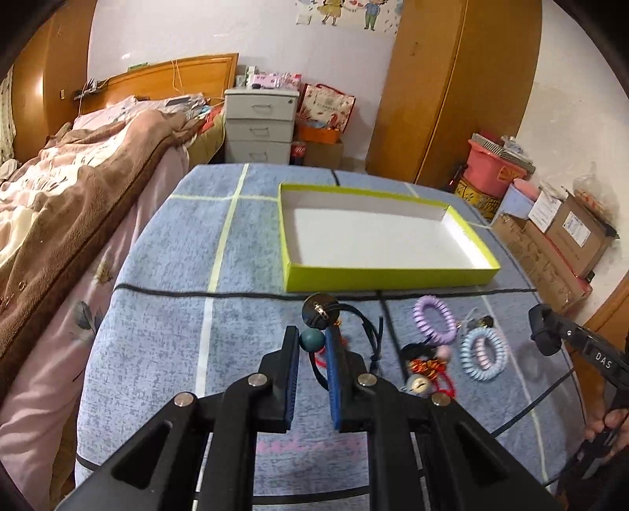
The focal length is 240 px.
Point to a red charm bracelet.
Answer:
[431,374]

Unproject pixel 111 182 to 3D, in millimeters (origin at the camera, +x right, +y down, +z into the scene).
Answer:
(-503, -222, 425)

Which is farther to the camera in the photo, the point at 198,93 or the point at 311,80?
the point at 311,80

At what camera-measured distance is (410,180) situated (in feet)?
3.60

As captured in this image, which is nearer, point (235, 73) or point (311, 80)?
point (235, 73)

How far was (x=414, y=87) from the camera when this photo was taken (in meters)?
0.93

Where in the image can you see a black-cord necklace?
[346, 315]

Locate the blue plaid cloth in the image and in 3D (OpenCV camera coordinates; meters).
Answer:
[165,322], at (-0.116, 0.042, 0.165)

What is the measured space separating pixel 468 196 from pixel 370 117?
1.02 meters

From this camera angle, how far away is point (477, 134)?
0.80 m

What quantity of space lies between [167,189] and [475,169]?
1241mm

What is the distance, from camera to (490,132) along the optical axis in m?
0.81

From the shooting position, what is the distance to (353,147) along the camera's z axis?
66.35 inches

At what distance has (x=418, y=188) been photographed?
438 millimetres

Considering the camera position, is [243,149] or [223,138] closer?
[223,138]

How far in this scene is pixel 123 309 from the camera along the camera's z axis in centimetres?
16.0

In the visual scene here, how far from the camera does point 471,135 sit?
840mm

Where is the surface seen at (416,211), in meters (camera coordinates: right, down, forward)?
(0.165, -0.092, 0.344)

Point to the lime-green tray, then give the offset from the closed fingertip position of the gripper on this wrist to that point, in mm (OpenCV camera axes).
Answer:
[389, 277], offset (73, -28, 85)

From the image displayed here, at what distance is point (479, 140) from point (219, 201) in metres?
1.16

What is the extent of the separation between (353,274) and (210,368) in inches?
5.37
